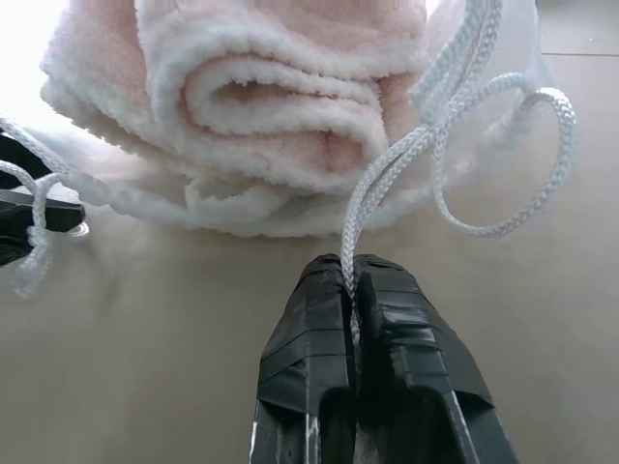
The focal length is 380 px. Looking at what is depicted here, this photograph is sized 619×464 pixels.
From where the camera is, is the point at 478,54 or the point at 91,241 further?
the point at 91,241

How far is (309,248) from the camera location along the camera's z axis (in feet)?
0.430

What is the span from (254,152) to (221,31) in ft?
0.101

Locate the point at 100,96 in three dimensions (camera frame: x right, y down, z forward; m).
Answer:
(-0.060, -0.040, 0.111)

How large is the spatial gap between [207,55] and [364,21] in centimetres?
5.5

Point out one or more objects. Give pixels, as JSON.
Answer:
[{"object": "braided white cord", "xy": [387, 173]}]

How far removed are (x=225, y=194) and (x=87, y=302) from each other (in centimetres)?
6.3

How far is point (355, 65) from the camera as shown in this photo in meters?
0.109

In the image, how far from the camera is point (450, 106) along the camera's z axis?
0.075 meters

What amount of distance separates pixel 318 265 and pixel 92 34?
0.094 metres

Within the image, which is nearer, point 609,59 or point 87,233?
point 87,233

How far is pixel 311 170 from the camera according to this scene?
0.108 metres

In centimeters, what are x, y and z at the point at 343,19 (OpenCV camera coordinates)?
(1.1, -6.3, 11.1)

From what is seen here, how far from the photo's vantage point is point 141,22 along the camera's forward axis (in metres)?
0.085

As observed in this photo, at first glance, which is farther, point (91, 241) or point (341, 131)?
point (91, 241)

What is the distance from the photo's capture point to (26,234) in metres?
0.114

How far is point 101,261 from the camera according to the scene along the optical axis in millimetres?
142

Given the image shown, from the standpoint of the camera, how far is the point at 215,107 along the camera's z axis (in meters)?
0.097
